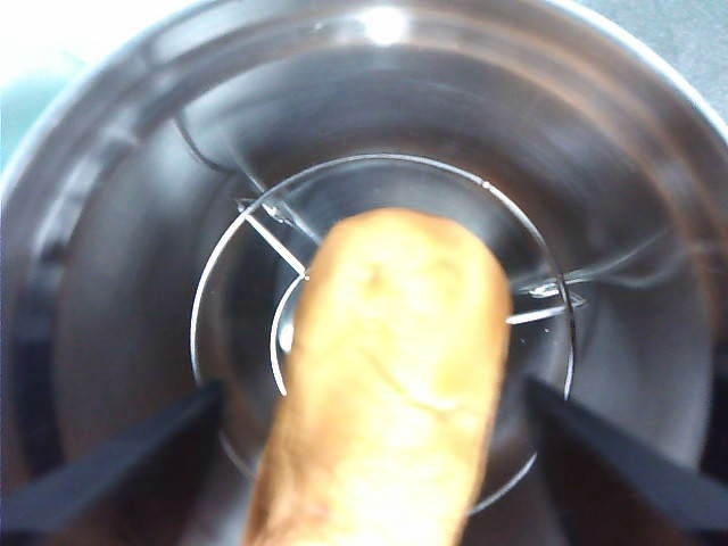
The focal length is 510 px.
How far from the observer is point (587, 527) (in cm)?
9.4

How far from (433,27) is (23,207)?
3.69 inches

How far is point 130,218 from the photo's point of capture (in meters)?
0.13

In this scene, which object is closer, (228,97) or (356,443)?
(356,443)

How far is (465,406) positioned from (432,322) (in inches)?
0.73

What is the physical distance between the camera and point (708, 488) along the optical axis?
75mm

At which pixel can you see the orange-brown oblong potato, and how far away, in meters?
[393, 388], 0.102 meters

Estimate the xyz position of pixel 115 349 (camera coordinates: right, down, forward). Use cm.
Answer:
(-6.3, 1.9, 12.7)

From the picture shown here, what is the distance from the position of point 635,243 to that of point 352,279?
0.07 m

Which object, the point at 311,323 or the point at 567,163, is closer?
the point at 311,323

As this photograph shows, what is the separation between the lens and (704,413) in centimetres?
10.9

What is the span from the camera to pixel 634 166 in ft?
0.40

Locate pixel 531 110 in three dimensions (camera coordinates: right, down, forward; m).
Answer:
(0.039, -0.039, 0.125)

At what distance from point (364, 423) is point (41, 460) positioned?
0.228ft

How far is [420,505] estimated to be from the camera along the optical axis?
10.1 centimetres

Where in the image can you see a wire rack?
(537,314)

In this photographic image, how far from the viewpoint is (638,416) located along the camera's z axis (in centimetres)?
12.1

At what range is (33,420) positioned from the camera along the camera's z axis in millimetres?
109
